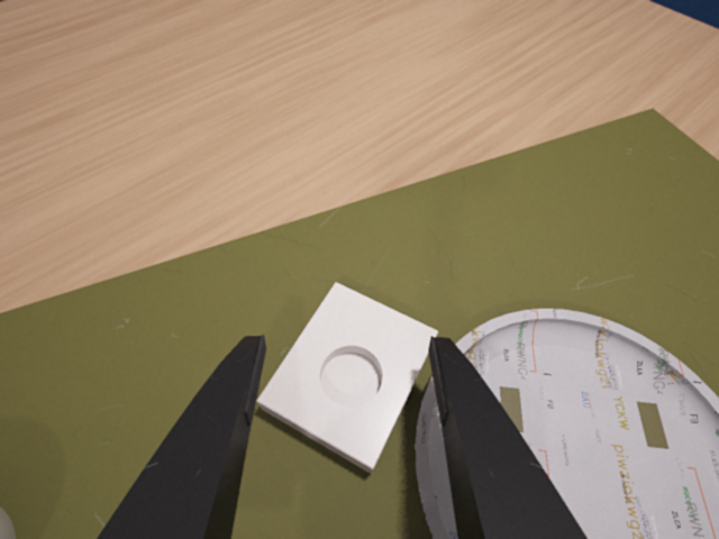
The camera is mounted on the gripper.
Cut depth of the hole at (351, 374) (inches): 0.3
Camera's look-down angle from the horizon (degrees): 57
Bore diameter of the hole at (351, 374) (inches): 1.0
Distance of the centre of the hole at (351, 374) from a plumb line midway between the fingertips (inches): 0.2
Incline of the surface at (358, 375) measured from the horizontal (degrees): 0
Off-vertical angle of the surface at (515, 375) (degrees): 90
